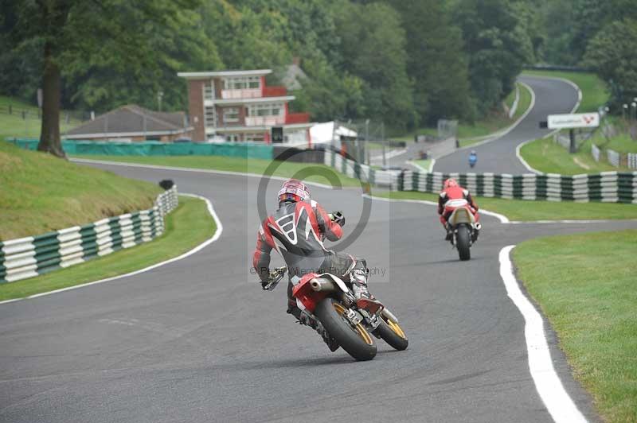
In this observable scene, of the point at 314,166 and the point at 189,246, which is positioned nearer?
the point at 189,246

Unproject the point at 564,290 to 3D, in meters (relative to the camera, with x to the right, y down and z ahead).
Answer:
(3.06, 0.99, 12.23)

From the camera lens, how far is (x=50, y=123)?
4156 cm

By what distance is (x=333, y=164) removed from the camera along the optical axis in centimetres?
6025

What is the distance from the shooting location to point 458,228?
1716 centimetres

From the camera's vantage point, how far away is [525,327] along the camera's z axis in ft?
32.1

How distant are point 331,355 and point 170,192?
1265 inches

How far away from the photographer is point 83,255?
2281 centimetres

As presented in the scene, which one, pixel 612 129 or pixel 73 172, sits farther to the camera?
pixel 612 129

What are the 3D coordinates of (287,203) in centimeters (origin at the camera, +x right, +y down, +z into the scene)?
(-29, -7, 920)

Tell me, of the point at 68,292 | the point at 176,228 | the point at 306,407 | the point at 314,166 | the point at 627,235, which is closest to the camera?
the point at 306,407

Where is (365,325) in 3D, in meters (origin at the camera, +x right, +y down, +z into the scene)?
(0.42, 1.04, 8.94)

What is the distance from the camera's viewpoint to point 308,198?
9320 millimetres

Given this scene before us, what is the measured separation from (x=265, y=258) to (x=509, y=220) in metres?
18.9

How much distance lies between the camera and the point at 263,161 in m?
66.7

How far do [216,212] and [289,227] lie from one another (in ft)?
93.4

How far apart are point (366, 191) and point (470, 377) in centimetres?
3778

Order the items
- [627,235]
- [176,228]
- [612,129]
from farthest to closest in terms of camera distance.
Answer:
[612,129], [176,228], [627,235]

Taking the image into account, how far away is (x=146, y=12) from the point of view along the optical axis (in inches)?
1667

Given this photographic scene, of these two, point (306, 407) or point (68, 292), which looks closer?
point (306, 407)

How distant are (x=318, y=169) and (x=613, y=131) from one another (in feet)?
85.8

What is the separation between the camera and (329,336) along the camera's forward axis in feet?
28.1

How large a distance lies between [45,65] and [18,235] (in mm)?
18618
